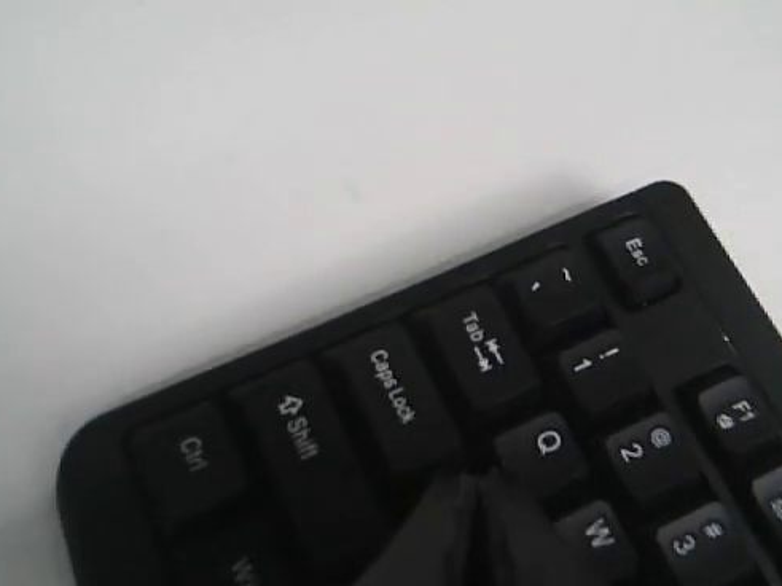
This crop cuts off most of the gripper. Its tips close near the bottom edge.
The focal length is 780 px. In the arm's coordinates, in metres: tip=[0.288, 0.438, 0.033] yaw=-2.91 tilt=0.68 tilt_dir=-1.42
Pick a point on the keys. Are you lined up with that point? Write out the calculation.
Keys: at (389, 400)
Going straight down, the gripper lands at: (454, 578)
Error right in the picture ~ -0.014 m
Error up in the picture ~ 0.031 m
Picture right, in the arm's axes = (cos(yaw), sin(yaw)) = (cos(-2.91), sin(-2.91)) = (-0.973, -0.230)
Picture up, in the arm's axes = (-sin(yaw), cos(yaw)) = (0.230, -0.973)
Move = error right * picture right + error up * picture up = -0.014 * (-0.973, -0.230) + 0.031 * (0.230, -0.973) = (0.021, -0.027) m
New position = tip + move = (0.288, 0.438) + (0.021, -0.027) = (0.309, 0.411) m
Length of the move = sqrt(0.021**2 + (-0.027)**2) = 0.034 m
Lined up (within 0.02 m)? 0.034 >= 0.02, so no
